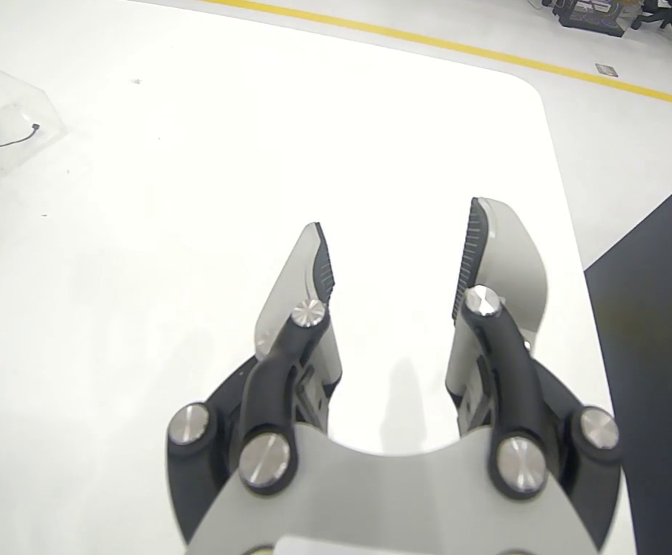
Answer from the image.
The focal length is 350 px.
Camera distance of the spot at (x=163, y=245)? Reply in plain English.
The camera sees the spot at (x=163, y=245) at a depth of 28.4 centimetres.
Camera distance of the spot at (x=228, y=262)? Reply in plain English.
The camera sees the spot at (x=228, y=262) at a depth of 27.8 centimetres.
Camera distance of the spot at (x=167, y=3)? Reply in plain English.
The camera sees the spot at (x=167, y=3) at a depth of 177.0 centimetres.
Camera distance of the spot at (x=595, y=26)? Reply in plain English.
The camera sees the spot at (x=595, y=26) at a depth of 188.6 centimetres.
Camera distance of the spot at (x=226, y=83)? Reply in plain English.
The camera sees the spot at (x=226, y=83) at a depth of 38.6 centimetres.
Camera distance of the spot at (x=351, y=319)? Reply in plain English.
The camera sees the spot at (x=351, y=319) at a depth of 25.7 centimetres.
